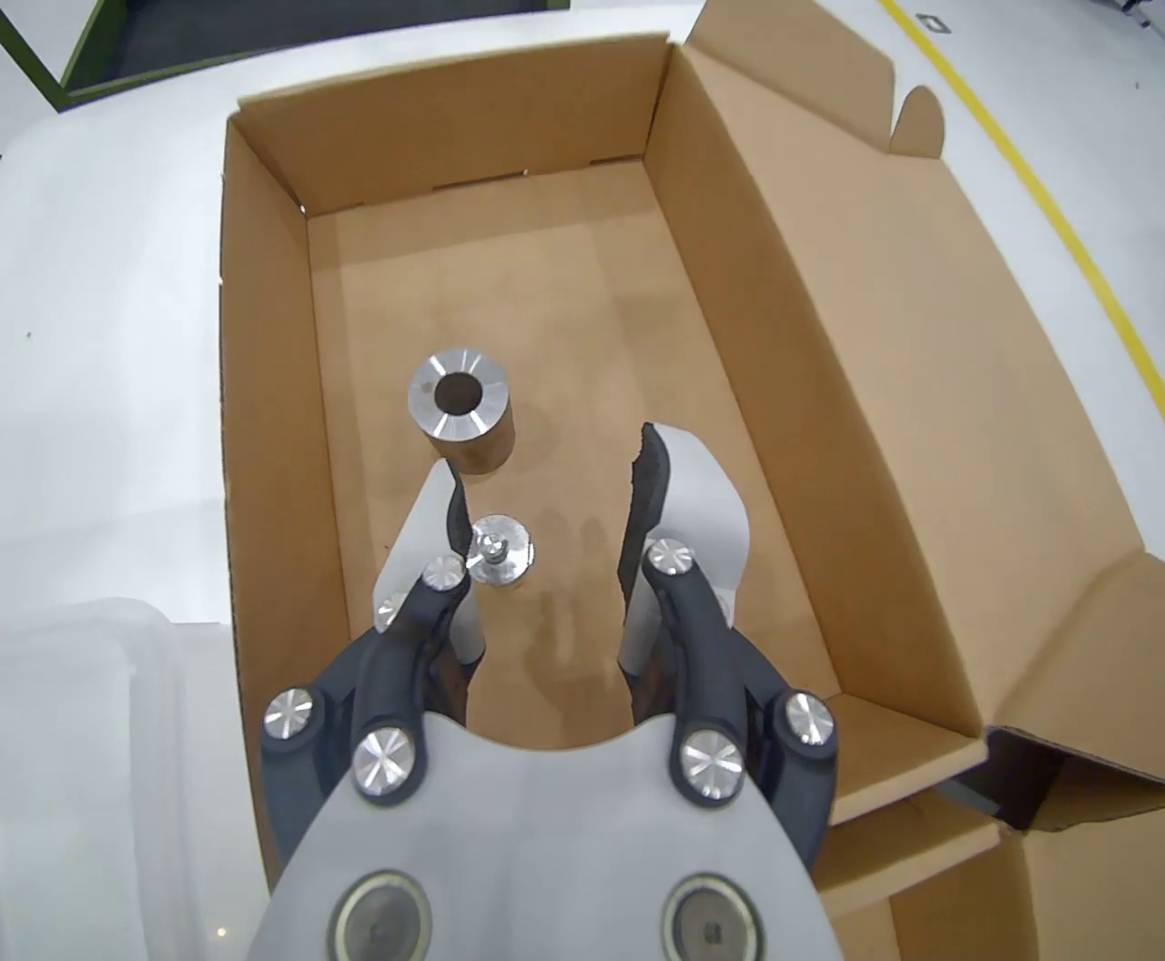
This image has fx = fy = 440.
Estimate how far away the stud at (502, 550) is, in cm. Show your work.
Real size ≈ 3.0 cm
Endpoints: (496, 586), (508, 516)
Apparent size = √((508 − 496)² + (586 − 516)²) = 71 px
Distance from the camera = focal length × real size ÷ apparent size = 440 × 3.0 ÷ 71 = 18.6 cm
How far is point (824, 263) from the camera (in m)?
0.173
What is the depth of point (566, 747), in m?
0.175
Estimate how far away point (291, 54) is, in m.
0.285
